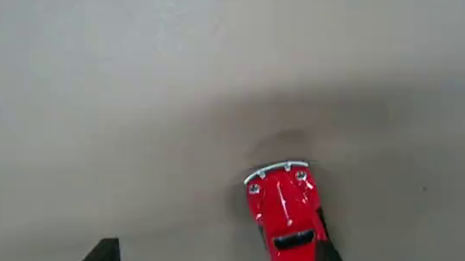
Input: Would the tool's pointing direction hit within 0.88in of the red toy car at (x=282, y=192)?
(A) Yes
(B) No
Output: B
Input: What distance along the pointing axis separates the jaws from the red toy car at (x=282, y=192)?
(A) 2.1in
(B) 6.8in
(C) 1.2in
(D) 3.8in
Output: A
